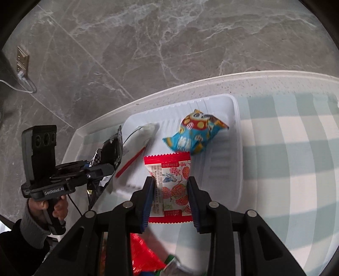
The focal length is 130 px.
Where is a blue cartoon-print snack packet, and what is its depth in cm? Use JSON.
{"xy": [193, 133], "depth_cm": 18.8}
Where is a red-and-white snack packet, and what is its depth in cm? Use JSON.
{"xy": [172, 182], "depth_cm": 12.2}
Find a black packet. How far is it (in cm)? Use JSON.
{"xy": [110, 148], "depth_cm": 17.3}
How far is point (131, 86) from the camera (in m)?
0.272
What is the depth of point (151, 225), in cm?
19.7
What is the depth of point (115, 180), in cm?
27.2
